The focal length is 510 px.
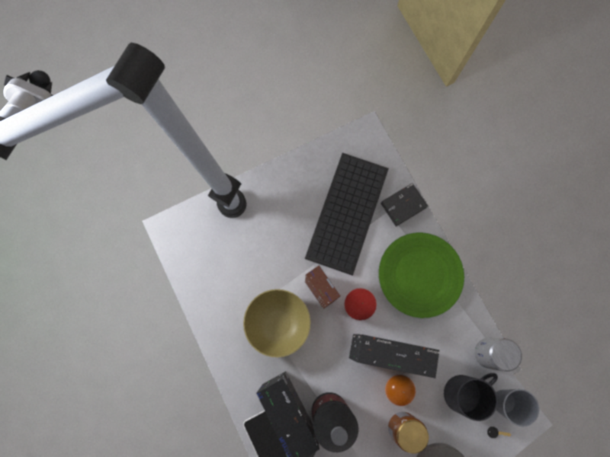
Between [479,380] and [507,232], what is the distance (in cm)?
120.1

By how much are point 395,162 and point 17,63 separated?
6.386ft

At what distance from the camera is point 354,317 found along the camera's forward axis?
1233 millimetres

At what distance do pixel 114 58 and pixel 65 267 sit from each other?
0.986 metres

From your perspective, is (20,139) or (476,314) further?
(476,314)

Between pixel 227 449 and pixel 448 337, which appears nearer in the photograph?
pixel 448 337

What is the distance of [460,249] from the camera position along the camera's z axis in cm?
220.7

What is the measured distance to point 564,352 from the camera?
212.5 cm

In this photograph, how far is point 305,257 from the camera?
4.249 feet

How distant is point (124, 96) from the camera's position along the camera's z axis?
0.731 m

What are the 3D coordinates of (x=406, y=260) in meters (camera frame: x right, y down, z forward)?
(0.258, 0.083, 1.306)

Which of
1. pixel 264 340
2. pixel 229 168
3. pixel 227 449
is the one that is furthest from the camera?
pixel 229 168

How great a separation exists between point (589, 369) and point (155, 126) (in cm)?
213.4

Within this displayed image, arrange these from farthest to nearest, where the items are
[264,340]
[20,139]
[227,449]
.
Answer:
[227,449] > [264,340] > [20,139]

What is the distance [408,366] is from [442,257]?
1.119 ft

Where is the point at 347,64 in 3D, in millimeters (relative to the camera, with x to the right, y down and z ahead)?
(197, -764, 2375)

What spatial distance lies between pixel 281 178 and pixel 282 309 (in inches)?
13.52

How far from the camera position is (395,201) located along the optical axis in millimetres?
1313

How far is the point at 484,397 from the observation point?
3.976ft

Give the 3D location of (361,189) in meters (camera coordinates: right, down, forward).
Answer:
(0.148, -0.102, 1.329)

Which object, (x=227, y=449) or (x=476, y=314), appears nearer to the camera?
(x=476, y=314)

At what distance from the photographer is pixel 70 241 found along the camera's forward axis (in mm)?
2194

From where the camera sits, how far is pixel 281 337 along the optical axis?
1.264m
